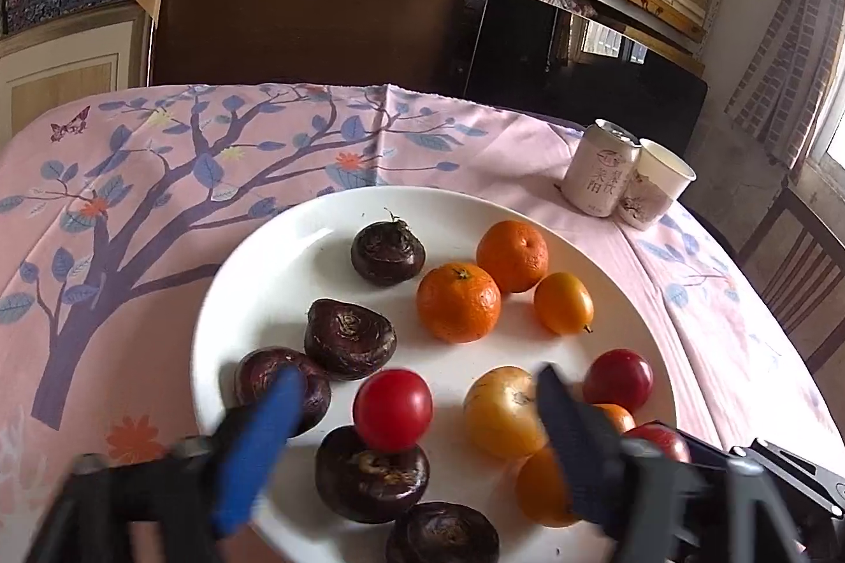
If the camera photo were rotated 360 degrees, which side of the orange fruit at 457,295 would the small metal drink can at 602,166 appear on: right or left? right
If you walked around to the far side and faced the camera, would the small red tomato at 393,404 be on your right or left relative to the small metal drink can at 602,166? right
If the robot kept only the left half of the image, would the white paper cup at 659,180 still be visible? no
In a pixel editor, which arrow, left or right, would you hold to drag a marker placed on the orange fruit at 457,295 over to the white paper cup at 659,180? right
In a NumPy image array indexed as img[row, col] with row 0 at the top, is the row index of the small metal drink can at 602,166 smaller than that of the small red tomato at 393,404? yes
